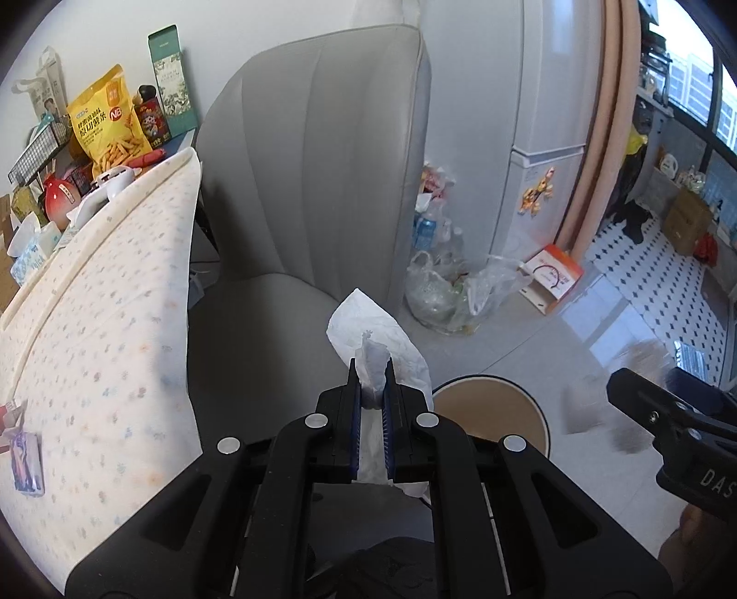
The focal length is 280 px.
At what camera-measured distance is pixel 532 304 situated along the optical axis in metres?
1.002

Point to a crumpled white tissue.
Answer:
(376, 339)

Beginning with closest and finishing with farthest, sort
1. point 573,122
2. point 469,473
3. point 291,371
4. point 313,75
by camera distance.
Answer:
point 469,473 → point 313,75 → point 291,371 → point 573,122

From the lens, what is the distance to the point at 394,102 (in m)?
0.226

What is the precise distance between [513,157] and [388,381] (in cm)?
78.0

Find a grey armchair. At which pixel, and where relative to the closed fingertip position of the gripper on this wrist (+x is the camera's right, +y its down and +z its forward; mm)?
(318, 152), offset (-72, -243, 242)

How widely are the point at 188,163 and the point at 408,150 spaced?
348 millimetres

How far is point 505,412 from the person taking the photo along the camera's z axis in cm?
45.7

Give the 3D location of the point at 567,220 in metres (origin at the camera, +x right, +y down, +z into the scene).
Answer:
(0.845, -0.319, 0.954)

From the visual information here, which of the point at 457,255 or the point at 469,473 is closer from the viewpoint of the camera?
the point at 469,473

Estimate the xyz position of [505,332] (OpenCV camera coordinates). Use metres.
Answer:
(0.499, 0.136, 0.936)

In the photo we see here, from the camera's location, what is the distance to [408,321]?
100.2 cm

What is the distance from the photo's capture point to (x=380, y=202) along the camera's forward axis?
26.7cm

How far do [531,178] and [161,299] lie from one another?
863 mm

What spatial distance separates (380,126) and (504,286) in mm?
715

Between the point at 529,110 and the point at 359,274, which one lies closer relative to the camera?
the point at 359,274

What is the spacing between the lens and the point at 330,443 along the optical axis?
0.071 metres

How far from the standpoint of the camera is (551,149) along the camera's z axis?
2.063ft

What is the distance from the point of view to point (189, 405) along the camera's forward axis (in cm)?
14.1
